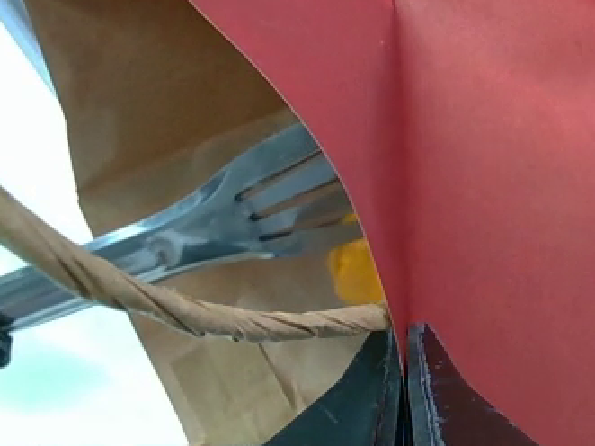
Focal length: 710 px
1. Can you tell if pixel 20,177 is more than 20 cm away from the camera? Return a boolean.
true
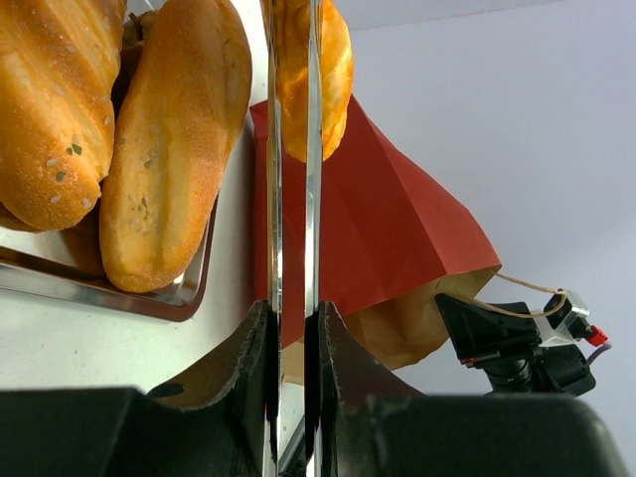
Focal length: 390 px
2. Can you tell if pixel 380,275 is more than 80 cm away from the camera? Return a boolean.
false
